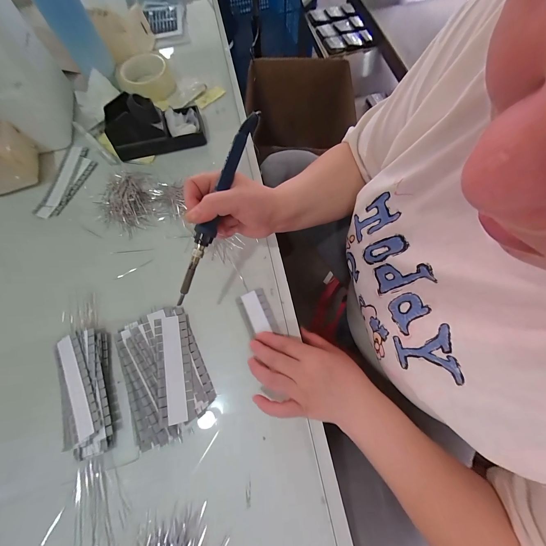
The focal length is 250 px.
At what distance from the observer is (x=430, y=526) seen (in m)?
0.244

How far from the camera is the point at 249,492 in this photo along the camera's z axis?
0.921 ft

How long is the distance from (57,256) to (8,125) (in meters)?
0.232

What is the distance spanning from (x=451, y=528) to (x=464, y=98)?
377mm

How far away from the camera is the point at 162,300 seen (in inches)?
14.31

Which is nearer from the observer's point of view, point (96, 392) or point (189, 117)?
point (96, 392)

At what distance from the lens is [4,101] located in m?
0.378

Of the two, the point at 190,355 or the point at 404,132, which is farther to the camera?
the point at 190,355

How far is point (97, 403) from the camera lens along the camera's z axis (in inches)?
11.79

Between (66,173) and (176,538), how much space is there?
55.8cm

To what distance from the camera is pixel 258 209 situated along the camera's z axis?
0.264 metres

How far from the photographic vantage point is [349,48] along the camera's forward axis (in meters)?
1.226

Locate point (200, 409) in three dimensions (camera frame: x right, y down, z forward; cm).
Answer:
(-8.7, 16.2, 29.8)

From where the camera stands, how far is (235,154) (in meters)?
0.259

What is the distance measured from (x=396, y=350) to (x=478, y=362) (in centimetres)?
7.2

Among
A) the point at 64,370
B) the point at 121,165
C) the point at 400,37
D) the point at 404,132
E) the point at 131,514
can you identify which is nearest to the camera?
the point at 404,132

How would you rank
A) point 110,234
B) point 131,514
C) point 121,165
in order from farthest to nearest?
point 121,165 > point 110,234 > point 131,514

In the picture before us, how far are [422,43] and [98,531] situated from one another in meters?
1.466

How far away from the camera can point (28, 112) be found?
1.321ft

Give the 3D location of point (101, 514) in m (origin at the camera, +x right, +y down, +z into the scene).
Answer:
(-0.187, 0.262, 0.272)

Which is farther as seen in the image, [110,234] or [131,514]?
[110,234]

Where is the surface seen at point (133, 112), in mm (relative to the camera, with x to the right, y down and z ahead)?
(-218, -251, 393)

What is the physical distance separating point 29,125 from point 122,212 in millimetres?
222
